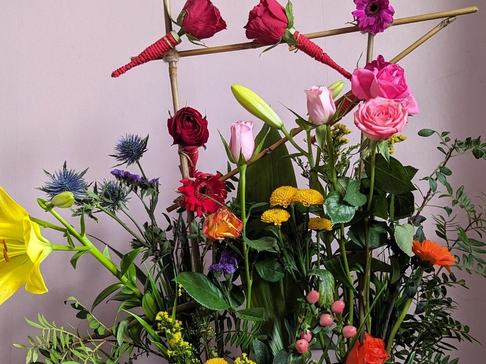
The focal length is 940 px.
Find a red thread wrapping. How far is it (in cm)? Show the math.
Position in the image: (149, 54)
Edges: (111, 77), (175, 38)
Size in the image = sqrt((175 - 111)^2 + (77 - 38)^2) = 75 px
Physical size: about 9.4 cm
Depth = focal length * physical size / size in the image = 940 * 9.4 / 75 = 117.8 cm
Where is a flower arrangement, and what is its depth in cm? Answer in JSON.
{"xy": [261, 275], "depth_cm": 111.1}
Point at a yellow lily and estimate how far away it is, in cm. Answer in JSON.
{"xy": [1, 251], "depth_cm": 107.3}
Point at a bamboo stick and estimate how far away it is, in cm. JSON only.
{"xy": [171, 72], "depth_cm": 119.4}
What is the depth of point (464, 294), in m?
1.396
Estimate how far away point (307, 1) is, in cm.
146.2
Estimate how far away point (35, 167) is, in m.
1.412
